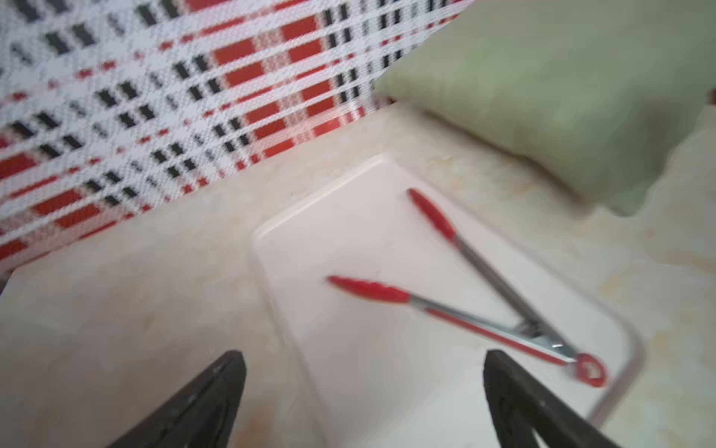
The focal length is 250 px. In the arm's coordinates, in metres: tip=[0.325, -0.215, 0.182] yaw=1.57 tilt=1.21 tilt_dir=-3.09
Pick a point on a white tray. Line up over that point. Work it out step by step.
White tray: pixel (393, 366)
Going straight down, the gripper lands at: (392, 420)
Gap right in the picture ≈ 0.006 m
Gap up in the picture ≈ 0.039 m
Picture right, in the arm's axes = (cos(yaw), sin(yaw)) = (cos(1.57), sin(1.57)) = (0.001, 1.000)
Picture up, in the arm's axes = (-sin(yaw), cos(yaw)) = (-1.000, 0.001)
Move = gap right × picture right + gap up × picture up = 0.006 × (0.001, 1.000) + 0.039 × (-1.000, 0.001) = (-0.039, 0.006) m
New position = tip + move = (0.325, -0.215) + (-0.039, 0.006) = (0.286, -0.209) m
Length of the move = √((-0.039)² + 0.006²) = 0.039 m
Lined up before moving (within 0.02 m)? 0.039 ≥ 0.02, so no
